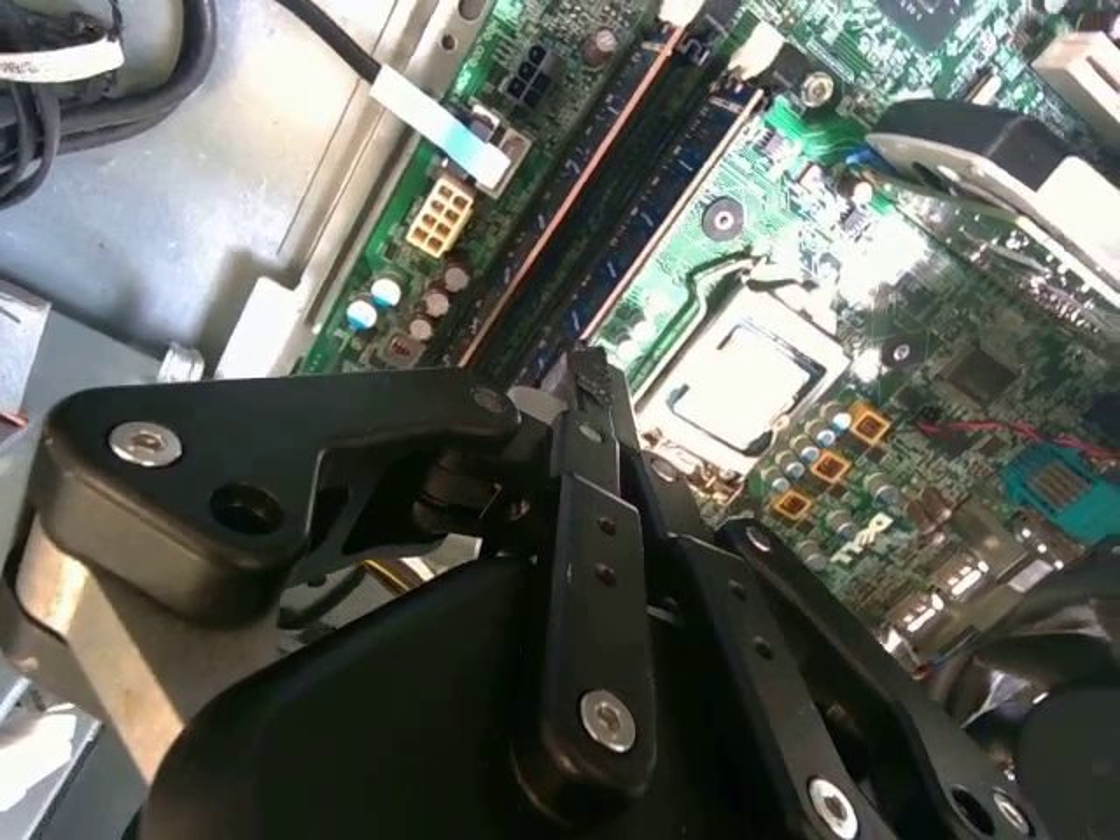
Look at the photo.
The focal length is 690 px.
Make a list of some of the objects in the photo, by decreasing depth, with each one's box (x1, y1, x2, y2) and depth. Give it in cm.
1. black cable: [276, 565, 369, 630]; 27.0 cm
2. teal connector: [1003, 444, 1120, 544]; 23.0 cm
3. green motherboard: [301, 0, 1120, 653]; 22.4 cm
4. black cable: [60, 112, 173, 154]; 18.1 cm
5. black cable: [63, 0, 217, 136]; 17.1 cm
6. black cable: [0, 86, 61, 210]; 15.9 cm

